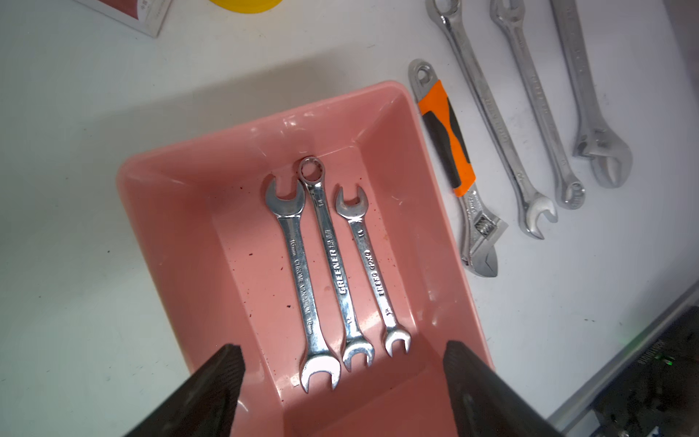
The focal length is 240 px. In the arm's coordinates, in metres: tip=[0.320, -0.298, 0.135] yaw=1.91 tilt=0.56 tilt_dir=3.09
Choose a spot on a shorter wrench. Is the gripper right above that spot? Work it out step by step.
Shorter wrench: pixel (353, 213)
Going straight down, the gripper lands at: (314, 283)
Error right in the image: about 0.033 m
Error up in the image: about 0.057 m
Image right, in the arm's axes = (cos(yaw), sin(yaw)) = (cos(1.91), sin(1.91)) = (-0.333, 0.943)
Image up, in the arm's axes = (-sin(yaw), cos(yaw)) = (-0.943, -0.333)
Move = error right * image right + error up * image up = 0.033 * (-0.333, 0.943) + 0.057 * (-0.943, -0.333) = (-0.065, 0.012) m
New position = tip + move = (0.320, -0.298) + (-0.065, 0.012) = (0.255, -0.286) m
Length of the move = sqrt((-0.065)^2 + 0.012^2) = 0.066 m
Lined up (within 0.02 m)? 0.066 >= 0.02, so no
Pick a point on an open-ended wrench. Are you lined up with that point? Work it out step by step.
Open-ended wrench: pixel (535, 204)
Going straight down, the gripper lands at: (314, 283)
Error right in the image: about 0.235 m
Error up in the image: about 0.068 m
Image right, in the arm's axes = (cos(yaw), sin(yaw)) = (cos(1.91), sin(1.91)) = (-0.333, 0.943)
Image up, in the arm's axes = (-sin(yaw), cos(yaw)) = (-0.943, -0.333)
Move = error right * image right + error up * image up = 0.235 * (-0.333, 0.943) + 0.068 * (-0.943, -0.333) = (-0.142, 0.199) m
New position = tip + move = (0.320, -0.298) + (-0.142, 0.199) = (0.178, -0.099) m
Length of the move = sqrt((-0.142)^2 + 0.199^2) = 0.244 m
Lined up (within 0.02 m)? 0.244 >= 0.02, so no
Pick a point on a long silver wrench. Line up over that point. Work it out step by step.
Long silver wrench: pixel (600, 146)
Going straight down, the gripper lands at: (314, 283)
Error right in the image: about 0.324 m
Error up in the image: about 0.131 m
Image right, in the arm's axes = (cos(yaw), sin(yaw)) = (cos(1.91), sin(1.91)) = (-0.333, 0.943)
Image up, in the arm's axes = (-sin(yaw), cos(yaw)) = (-0.943, -0.333)
Move = error right * image right + error up * image up = 0.324 * (-0.333, 0.943) + 0.131 * (-0.943, -0.333) = (-0.231, 0.262) m
New position = tip + move = (0.320, -0.298) + (-0.231, 0.262) = (0.089, -0.036) m
Length of the move = sqrt((-0.231)^2 + 0.262^2) = 0.349 m
Lined up already (within 0.02 m)? 0.349 >= 0.02, so no
